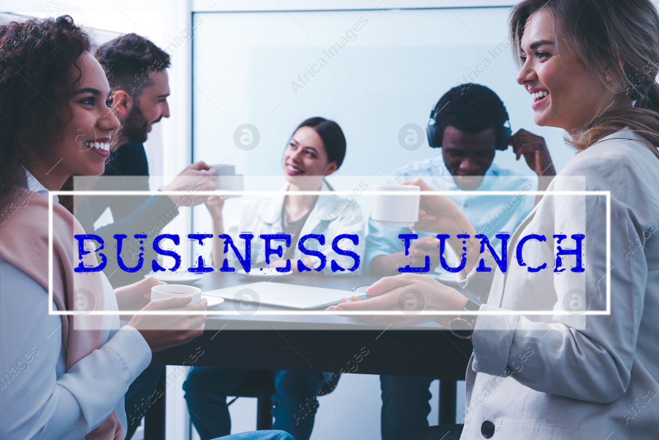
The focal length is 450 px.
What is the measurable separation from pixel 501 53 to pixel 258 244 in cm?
159

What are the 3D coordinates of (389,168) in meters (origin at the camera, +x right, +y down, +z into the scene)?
(0.33, -0.29, 2.51)

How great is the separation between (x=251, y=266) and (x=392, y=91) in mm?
1205

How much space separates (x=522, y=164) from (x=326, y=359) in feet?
6.04

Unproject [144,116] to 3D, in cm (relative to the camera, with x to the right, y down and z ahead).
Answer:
(-82, -46, 202)

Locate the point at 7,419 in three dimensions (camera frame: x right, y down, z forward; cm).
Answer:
(-44, 27, 62)

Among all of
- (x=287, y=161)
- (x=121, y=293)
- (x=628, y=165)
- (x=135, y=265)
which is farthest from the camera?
(x=287, y=161)

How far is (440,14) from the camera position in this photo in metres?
2.37

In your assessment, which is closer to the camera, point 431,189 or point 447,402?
point 431,189

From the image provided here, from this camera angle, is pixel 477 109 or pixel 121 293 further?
pixel 477 109

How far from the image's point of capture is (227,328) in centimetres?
104

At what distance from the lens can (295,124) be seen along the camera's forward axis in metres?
2.57

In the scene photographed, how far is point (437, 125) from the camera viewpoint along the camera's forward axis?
2.10 m

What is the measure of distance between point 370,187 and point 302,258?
78 centimetres

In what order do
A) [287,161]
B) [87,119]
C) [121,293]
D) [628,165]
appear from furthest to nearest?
[287,161]
[121,293]
[87,119]
[628,165]

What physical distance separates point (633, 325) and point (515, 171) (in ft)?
6.23

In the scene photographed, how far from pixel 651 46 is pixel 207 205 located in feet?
5.83

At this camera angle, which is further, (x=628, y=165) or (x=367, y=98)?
(x=367, y=98)

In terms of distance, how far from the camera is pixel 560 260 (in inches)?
26.7

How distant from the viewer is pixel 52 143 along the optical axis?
30.6 inches

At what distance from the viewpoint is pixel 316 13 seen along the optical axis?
8.16 ft

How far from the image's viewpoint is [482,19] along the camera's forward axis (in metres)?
2.37

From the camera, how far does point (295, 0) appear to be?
249 centimetres
